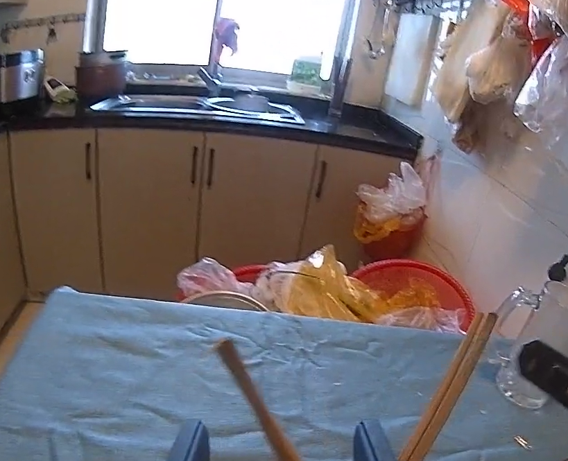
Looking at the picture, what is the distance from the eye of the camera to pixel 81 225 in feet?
4.721

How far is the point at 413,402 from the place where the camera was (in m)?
0.431

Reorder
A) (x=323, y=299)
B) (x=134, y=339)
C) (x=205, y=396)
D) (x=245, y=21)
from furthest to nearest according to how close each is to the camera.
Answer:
(x=245, y=21) → (x=323, y=299) → (x=134, y=339) → (x=205, y=396)

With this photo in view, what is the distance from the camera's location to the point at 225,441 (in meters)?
0.346

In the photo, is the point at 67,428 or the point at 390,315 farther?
the point at 390,315

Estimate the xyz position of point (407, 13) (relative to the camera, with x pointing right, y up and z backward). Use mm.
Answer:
(479, 895, -1509)

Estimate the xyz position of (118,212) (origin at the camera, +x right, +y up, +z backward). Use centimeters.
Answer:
(-57.8, 8.1, -143.2)

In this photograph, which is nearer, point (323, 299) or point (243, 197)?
point (323, 299)

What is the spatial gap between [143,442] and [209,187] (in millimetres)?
1150

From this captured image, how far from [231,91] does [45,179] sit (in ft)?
2.682

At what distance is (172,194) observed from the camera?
142.1cm

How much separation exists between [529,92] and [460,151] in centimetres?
52.0

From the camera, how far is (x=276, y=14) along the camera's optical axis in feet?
5.790

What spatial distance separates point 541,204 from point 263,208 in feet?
3.027

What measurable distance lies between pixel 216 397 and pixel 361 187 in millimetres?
1002

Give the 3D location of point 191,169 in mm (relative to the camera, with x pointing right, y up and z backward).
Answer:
(-304, 209, -1390)

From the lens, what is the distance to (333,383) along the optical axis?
44.0 centimetres

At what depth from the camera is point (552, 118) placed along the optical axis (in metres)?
0.585

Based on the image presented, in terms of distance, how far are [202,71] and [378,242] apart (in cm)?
101.6

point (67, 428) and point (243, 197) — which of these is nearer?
point (67, 428)

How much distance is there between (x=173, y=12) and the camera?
173.4 cm

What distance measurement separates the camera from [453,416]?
1.367 feet

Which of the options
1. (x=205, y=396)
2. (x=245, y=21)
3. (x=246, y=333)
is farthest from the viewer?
(x=245, y=21)
